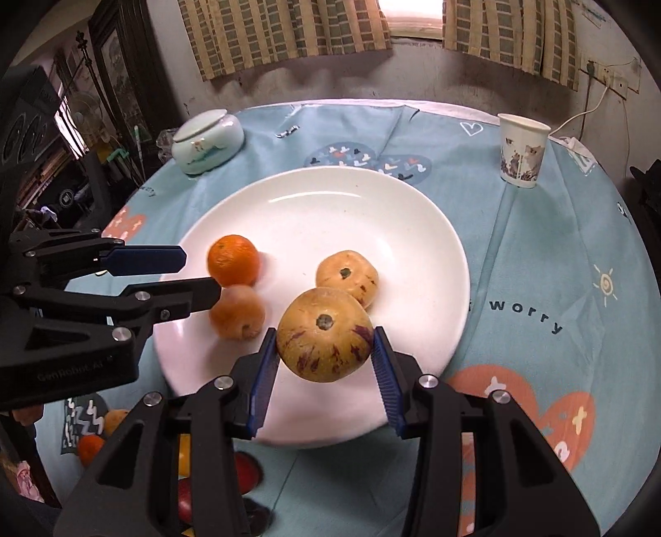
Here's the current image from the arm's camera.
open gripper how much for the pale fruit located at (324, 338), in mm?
43 mm
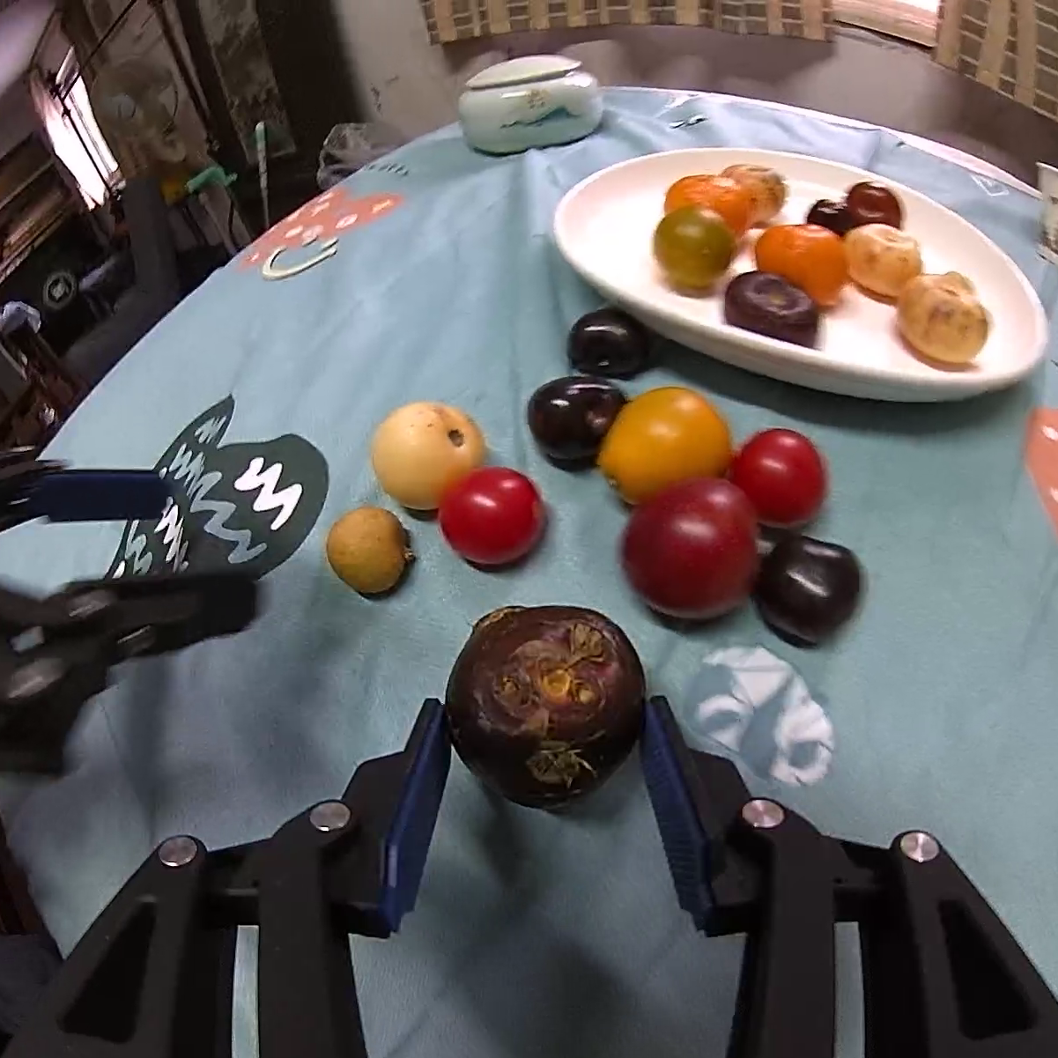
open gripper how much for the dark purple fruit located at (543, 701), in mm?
42 mm
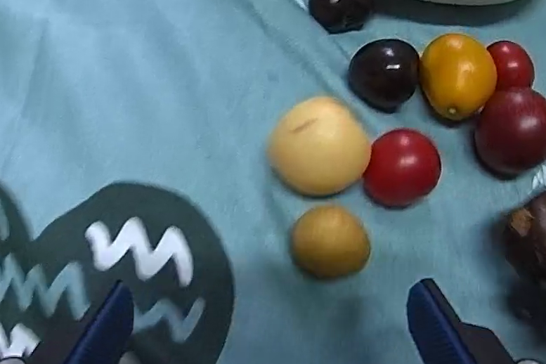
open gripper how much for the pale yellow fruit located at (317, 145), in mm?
35 mm
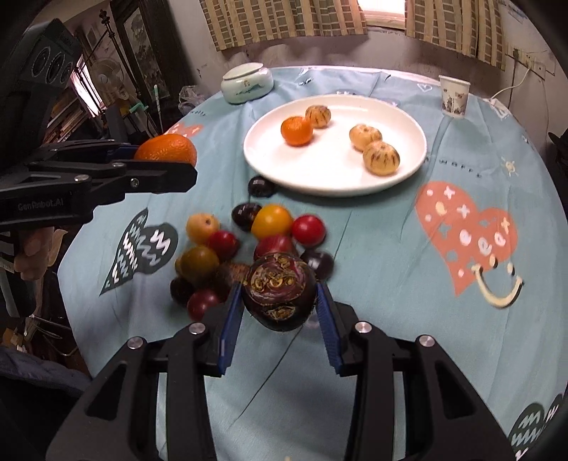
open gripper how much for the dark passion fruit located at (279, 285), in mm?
39 mm
